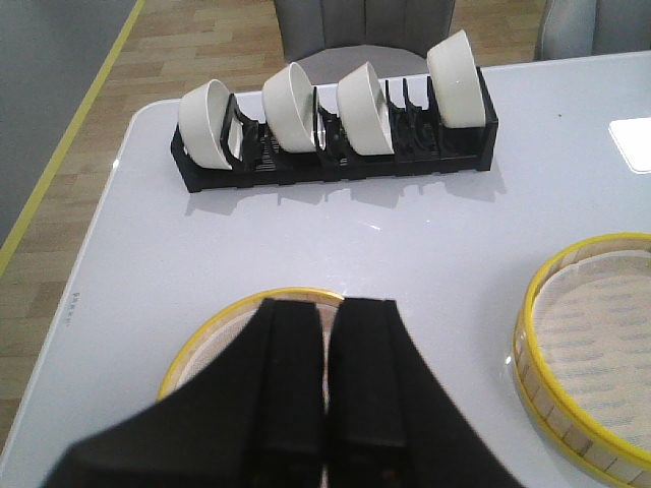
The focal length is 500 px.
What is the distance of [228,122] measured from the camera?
2.192ft

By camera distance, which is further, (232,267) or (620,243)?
(232,267)

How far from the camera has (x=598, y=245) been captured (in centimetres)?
48.1

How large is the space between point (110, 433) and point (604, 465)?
0.430 m

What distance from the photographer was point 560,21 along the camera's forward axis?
2.699 feet

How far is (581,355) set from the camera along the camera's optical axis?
0.441 m

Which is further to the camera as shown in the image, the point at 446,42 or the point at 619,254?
the point at 446,42

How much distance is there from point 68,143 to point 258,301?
207.7 cm

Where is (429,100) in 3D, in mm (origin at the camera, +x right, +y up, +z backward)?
(141, 166, -683)

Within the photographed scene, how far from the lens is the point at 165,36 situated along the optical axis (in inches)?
109.90

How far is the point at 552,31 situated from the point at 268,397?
904 millimetres

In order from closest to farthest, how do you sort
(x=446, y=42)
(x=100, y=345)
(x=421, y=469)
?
(x=421, y=469), (x=100, y=345), (x=446, y=42)

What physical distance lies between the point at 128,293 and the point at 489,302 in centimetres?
40.3

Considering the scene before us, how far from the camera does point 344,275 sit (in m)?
0.565

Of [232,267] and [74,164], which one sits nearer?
[232,267]

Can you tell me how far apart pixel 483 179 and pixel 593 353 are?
0.263 metres

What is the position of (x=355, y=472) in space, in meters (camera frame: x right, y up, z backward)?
(0.004, -0.036, -0.072)

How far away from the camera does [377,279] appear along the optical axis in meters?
0.557

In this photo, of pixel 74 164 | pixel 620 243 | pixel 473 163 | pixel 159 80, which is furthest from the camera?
pixel 159 80

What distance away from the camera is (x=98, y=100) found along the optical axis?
96.09 inches

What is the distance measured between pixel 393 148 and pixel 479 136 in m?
0.109

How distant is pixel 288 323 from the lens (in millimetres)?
103

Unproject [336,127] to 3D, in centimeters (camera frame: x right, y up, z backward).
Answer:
(1.4, 13.1, -69.6)
